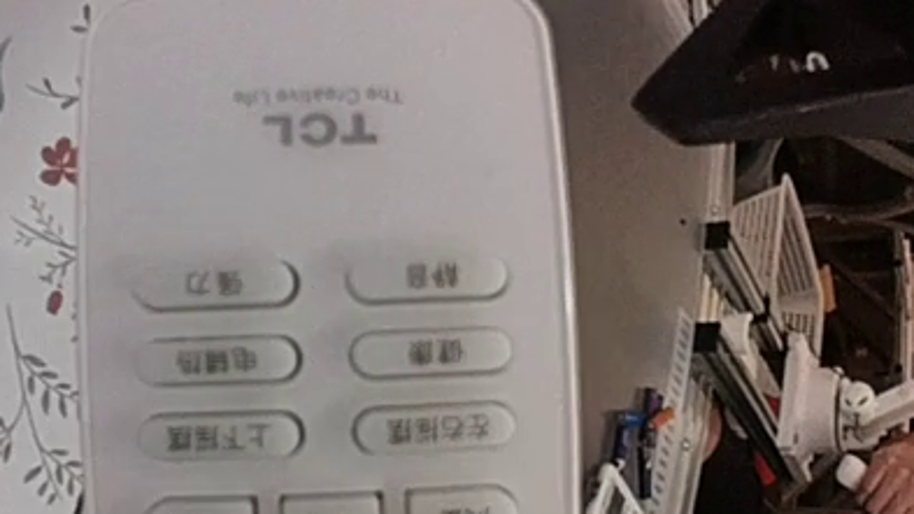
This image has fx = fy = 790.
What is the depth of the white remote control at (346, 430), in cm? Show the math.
Real size: about 5.3 cm
Edge pixels: (87, 430), (575, 430)
Size in the image = 575 - 87 = 488 px
Distance = focal length * real size / size in the image = 790 * 5.3 / 488 = 8.6 cm
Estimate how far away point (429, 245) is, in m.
0.083
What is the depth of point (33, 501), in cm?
25.1
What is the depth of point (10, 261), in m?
0.250
